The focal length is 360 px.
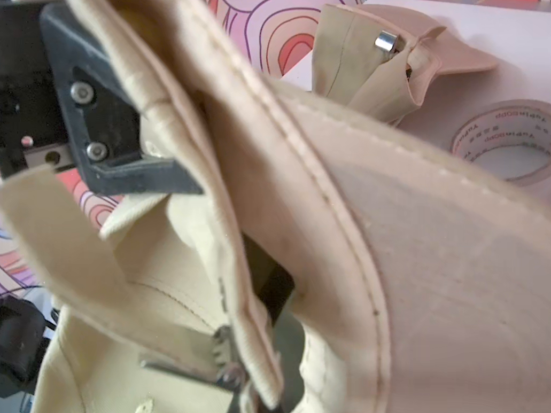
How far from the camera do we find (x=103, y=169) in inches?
5.46

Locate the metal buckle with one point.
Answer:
(224, 374)

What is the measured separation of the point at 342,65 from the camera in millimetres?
484

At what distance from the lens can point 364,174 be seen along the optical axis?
71 mm

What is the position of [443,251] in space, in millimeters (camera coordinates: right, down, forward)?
(35, 9, 78)

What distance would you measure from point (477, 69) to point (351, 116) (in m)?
0.398

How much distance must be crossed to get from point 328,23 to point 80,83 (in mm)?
413

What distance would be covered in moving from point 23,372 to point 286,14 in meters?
0.675

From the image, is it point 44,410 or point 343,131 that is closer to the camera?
point 343,131

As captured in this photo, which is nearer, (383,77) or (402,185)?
(402,185)

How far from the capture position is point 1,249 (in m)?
0.667

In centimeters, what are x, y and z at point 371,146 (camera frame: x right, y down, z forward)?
(1.8, -1.1, 6.8)

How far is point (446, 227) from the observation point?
2.94 inches

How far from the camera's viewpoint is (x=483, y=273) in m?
0.080

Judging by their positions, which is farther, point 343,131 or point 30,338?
point 30,338

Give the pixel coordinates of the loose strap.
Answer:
(74, 243)

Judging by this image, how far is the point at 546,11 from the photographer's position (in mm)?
463

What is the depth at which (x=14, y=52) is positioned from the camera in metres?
0.124

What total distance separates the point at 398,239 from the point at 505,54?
47.8cm
